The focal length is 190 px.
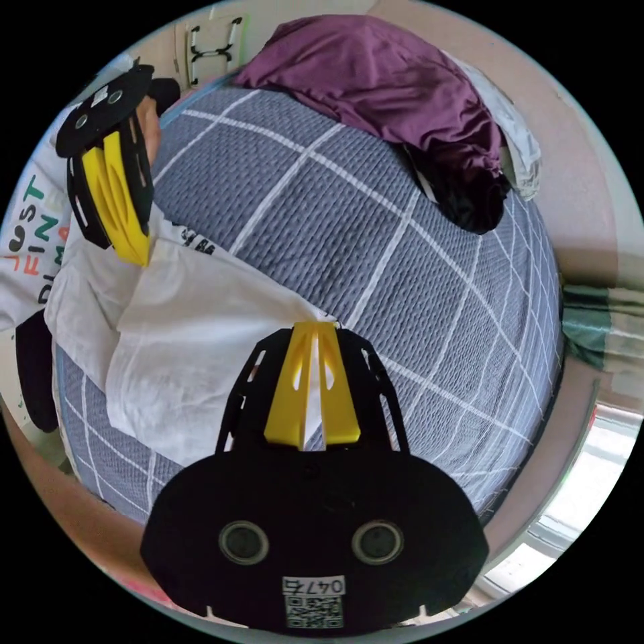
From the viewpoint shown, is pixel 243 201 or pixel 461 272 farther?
pixel 461 272

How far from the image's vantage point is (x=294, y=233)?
18.9 centimetres

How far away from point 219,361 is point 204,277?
8.7cm

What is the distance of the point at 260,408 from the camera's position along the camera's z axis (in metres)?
0.07

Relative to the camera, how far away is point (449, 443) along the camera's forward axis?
294mm

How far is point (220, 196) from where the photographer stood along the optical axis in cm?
16.2

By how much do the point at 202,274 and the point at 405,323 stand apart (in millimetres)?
246

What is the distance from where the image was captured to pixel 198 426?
0.17 m

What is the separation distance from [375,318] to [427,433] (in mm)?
235

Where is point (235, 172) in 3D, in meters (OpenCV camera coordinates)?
(-0.102, -0.180, 0.161)

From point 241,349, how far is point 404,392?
0.734 ft

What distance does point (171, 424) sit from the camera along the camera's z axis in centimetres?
16.4

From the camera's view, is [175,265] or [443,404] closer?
[175,265]

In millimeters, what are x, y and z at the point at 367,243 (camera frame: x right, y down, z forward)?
(54, -100, 210)

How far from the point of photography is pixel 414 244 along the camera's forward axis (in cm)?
22.6

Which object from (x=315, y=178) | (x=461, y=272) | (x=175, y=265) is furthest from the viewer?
(x=461, y=272)

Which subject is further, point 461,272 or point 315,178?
point 461,272

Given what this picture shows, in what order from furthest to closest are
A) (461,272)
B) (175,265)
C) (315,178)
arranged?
(461,272) → (315,178) → (175,265)

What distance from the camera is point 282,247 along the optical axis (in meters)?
0.19

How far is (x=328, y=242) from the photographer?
200 mm

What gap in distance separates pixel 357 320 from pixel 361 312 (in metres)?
0.01

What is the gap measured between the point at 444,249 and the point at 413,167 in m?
0.14

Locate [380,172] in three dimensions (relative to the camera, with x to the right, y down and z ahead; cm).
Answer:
(8.0, -21.4, 20.3)
